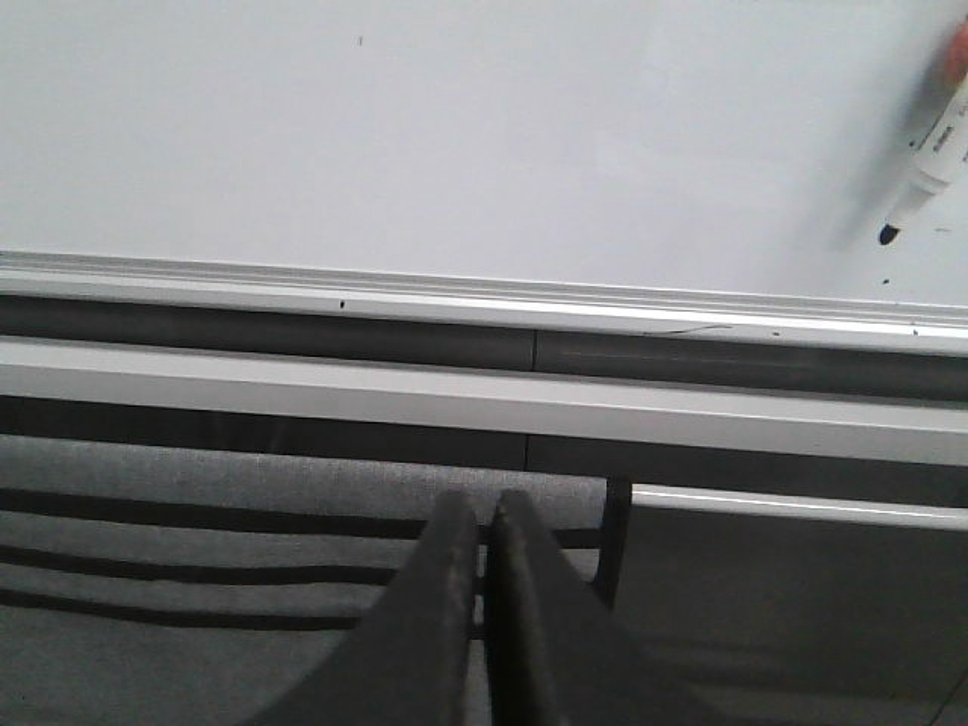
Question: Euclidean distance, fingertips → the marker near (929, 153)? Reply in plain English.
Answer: The straight-line distance between the gripper tips and the marker near (929, 153) is 0.204 m.

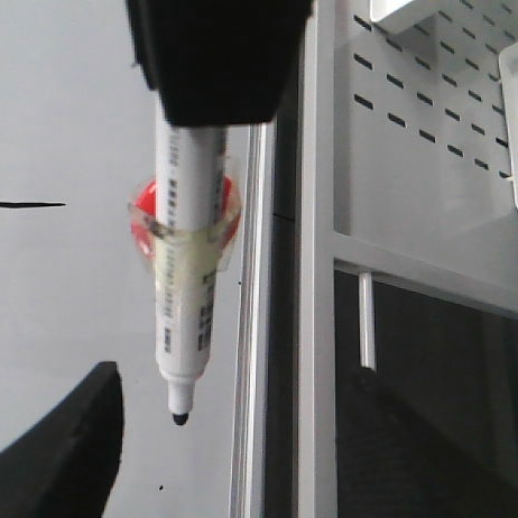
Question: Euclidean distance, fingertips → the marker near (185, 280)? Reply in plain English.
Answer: The straight-line distance between the gripper tips and the marker near (185, 280) is 0.029 m.

